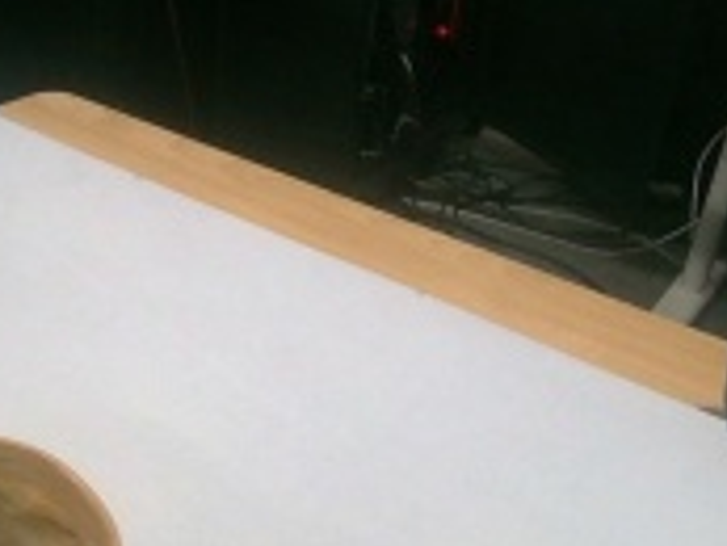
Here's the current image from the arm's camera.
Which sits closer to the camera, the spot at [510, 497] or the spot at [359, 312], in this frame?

spot at [510, 497]

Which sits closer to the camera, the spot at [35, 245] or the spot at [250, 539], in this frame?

spot at [250, 539]

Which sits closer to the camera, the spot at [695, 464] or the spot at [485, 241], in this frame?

spot at [695, 464]

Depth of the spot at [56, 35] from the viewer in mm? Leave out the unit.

1545

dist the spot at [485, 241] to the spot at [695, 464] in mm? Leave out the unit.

1520

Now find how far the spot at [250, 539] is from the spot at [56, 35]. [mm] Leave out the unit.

1413

